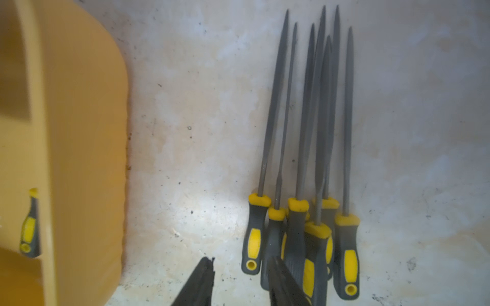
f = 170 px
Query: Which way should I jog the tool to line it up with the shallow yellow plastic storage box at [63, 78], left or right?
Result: left
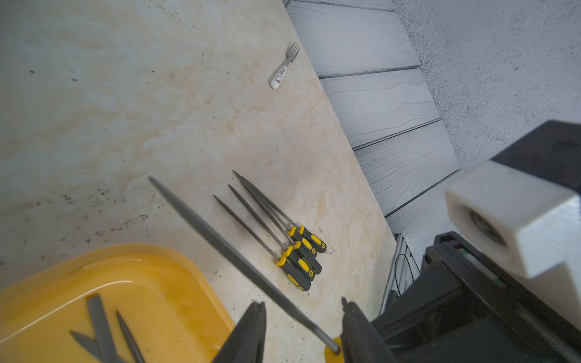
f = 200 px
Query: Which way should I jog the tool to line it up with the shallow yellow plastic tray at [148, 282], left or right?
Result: left
